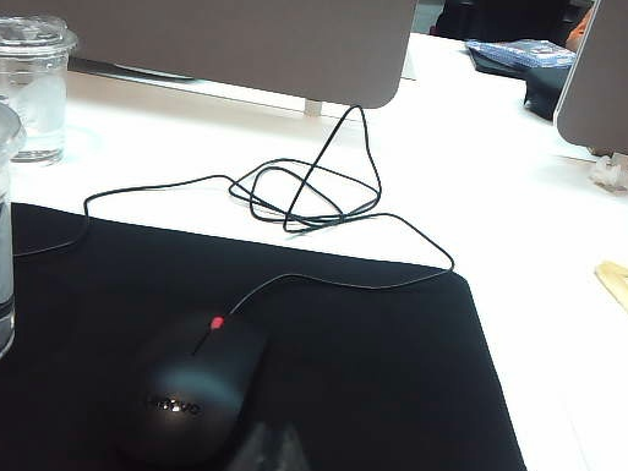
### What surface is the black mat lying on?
A white table

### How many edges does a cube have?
12 edges

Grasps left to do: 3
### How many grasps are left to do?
3 grasps

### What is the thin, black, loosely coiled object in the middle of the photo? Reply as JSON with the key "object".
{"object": "cable"}

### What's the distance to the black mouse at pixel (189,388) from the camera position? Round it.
Around 26cm.

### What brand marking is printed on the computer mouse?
Lenovo

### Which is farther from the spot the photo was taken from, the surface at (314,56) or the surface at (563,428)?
I think the surface at (314,56).

